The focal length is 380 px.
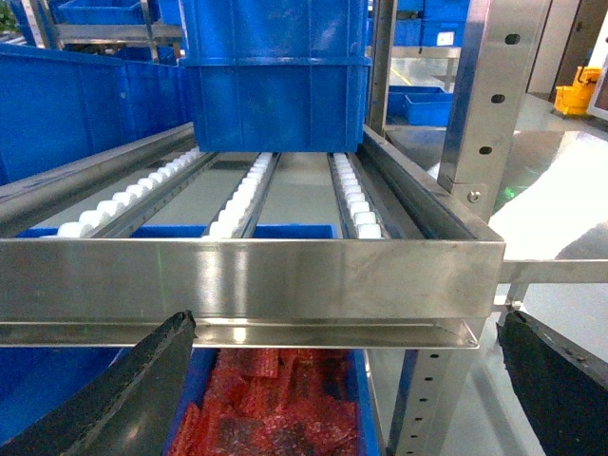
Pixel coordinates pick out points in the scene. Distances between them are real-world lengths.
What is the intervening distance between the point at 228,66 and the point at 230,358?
58.7cm

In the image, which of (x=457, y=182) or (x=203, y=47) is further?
(x=203, y=47)

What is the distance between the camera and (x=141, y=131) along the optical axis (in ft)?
2.63

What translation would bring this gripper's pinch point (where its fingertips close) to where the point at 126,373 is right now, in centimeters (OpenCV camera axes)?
(-4.5, 0.4, -2.7)

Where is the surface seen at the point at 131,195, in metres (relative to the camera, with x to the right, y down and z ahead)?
(-0.226, -0.053, 0.484)

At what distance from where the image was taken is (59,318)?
31.1 centimetres

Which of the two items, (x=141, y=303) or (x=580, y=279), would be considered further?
(x=580, y=279)

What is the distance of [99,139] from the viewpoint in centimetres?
65.9

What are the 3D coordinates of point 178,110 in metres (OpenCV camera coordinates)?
(-0.340, -0.327, 0.984)

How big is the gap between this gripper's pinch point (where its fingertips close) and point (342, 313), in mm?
203

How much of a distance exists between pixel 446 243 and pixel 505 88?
170 millimetres

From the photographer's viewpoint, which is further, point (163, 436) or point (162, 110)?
point (162, 110)

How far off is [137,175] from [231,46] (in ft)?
0.94

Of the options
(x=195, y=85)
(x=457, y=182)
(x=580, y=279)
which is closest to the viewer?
(x=457, y=182)

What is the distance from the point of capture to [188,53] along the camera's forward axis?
2.147ft

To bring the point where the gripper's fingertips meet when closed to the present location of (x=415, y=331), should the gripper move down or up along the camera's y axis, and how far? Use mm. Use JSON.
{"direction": "down", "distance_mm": 55}

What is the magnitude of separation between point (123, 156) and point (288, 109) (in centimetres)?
29.8

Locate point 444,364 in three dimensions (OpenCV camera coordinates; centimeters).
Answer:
(19.0, 18.1, 53.9)

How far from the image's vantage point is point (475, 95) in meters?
0.34

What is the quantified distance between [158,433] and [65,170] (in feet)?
1.72

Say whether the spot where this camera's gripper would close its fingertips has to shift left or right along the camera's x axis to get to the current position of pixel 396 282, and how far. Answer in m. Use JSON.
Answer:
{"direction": "right", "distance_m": 0.057}

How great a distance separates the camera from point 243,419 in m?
0.67

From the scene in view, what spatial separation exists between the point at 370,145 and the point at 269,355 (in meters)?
0.48

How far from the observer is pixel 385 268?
28.7 centimetres

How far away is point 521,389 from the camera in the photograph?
0.09 meters

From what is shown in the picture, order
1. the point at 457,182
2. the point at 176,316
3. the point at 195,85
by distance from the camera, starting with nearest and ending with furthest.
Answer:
the point at 176,316
the point at 457,182
the point at 195,85

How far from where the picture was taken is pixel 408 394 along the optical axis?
0.58 meters
